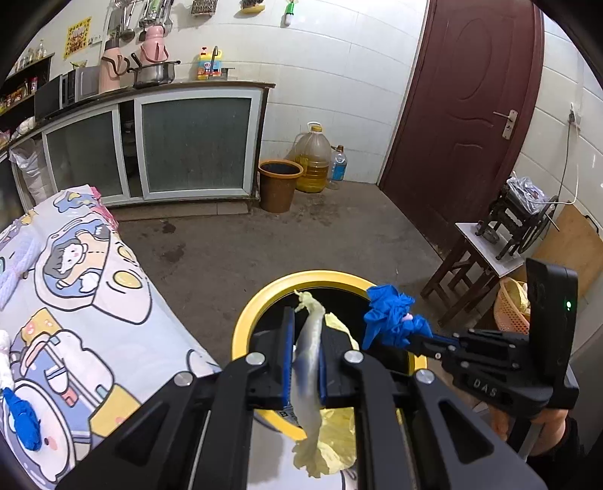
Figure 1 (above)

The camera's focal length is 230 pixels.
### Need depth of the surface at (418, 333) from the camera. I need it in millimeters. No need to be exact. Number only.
184

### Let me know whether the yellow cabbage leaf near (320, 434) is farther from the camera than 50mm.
Yep

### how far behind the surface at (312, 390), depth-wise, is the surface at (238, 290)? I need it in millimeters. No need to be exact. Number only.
833

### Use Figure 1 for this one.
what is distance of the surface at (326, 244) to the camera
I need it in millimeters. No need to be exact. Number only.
1241

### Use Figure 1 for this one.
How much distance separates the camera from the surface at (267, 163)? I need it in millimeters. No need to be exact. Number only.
1340

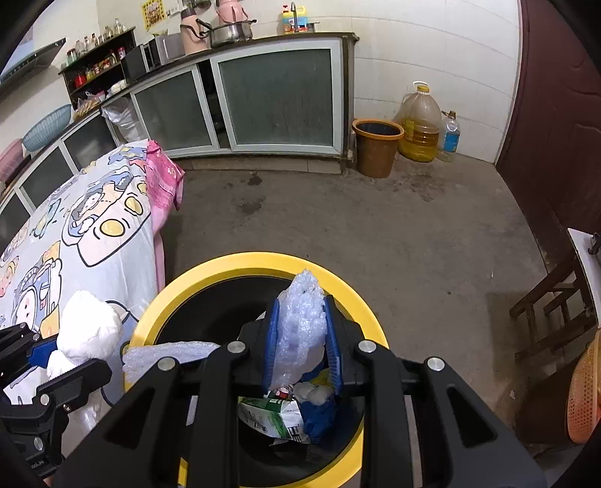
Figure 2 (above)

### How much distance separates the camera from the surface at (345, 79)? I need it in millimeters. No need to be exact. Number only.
772

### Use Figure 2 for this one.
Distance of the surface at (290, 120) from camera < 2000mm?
Yep

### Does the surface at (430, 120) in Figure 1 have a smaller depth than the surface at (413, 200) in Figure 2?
Nope

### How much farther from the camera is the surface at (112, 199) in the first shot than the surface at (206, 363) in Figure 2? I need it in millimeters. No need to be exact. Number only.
894

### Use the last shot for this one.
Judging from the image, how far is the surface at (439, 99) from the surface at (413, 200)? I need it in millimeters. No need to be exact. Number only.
815

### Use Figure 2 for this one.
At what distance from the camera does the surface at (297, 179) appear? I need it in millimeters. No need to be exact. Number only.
1187

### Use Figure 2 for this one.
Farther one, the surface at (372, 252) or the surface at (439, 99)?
surface at (439, 99)

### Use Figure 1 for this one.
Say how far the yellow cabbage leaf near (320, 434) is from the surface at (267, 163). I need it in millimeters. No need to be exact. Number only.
1433

